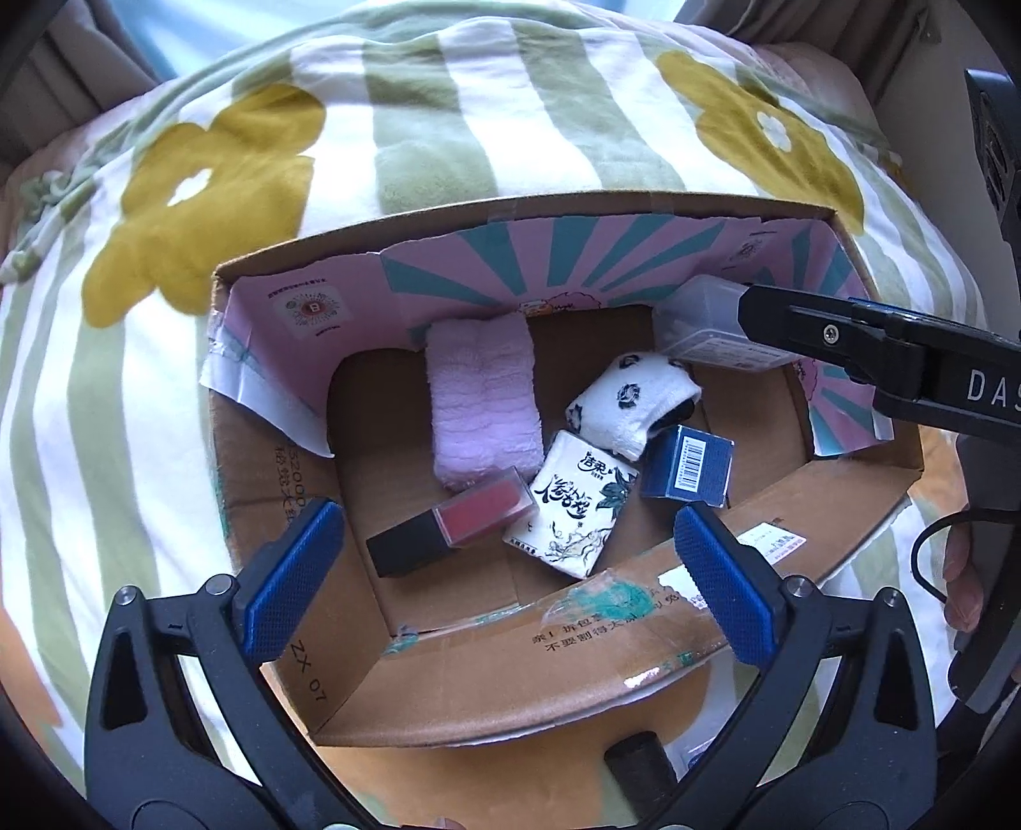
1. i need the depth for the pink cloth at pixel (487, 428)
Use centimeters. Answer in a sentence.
Measured from the camera, the pink cloth at pixel (487, 428) is 17.5 cm away.
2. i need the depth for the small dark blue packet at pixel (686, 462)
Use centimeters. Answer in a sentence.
Measured from the camera, the small dark blue packet at pixel (686, 462) is 18.2 cm away.
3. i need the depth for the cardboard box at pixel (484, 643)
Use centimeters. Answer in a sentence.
Measured from the camera, the cardboard box at pixel (484, 643) is 14.3 cm away.
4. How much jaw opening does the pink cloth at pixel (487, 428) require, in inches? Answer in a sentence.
A grasp on the pink cloth at pixel (487, 428) requires a jaw opening of about 1.9 in.
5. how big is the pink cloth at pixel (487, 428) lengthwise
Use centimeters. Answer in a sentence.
The estimated length of the pink cloth at pixel (487, 428) is 7.0 cm.
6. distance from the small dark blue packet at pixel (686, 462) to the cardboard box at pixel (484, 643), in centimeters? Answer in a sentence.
Between the small dark blue packet at pixel (686, 462) and the cardboard box at pixel (484, 643), the distance is 12.9 cm.
